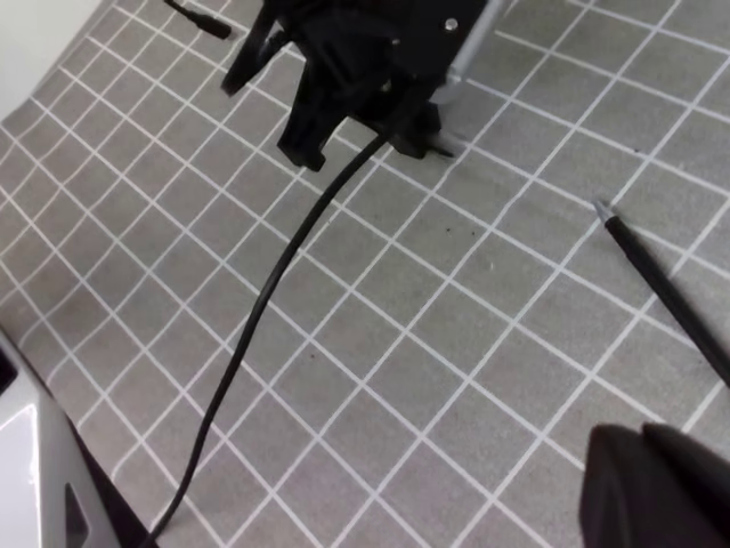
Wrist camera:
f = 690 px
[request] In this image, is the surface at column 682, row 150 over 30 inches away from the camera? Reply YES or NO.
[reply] NO
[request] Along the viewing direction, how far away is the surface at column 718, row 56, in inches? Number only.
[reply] 13
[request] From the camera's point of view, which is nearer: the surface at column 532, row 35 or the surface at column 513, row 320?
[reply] surface at column 513, row 320
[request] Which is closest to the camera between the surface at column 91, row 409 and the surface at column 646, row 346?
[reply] surface at column 646, row 346
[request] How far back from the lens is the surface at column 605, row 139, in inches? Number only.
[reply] 14
